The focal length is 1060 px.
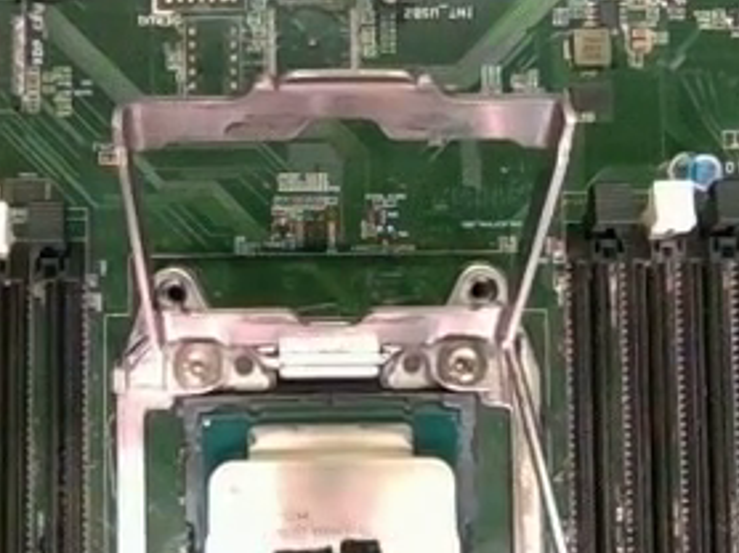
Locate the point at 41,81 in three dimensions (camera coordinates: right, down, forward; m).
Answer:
(-0.060, -0.036, 0.187)

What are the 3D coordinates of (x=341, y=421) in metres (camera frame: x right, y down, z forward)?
(-0.005, 0.025, 0.188)

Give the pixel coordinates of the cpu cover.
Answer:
(344,112)

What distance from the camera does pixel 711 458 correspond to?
7.72 inches

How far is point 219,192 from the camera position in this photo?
190 mm

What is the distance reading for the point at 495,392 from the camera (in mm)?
194

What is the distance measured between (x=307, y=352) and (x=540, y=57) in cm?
6.9

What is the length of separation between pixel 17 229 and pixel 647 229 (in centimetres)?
11.0

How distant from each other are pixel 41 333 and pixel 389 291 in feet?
0.207

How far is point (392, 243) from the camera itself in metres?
0.194

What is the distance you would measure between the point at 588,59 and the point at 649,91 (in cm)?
1.3

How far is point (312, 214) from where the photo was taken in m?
0.192

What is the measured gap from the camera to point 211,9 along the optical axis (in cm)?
18.9

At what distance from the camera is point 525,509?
0.640ft

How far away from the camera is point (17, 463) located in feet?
0.609
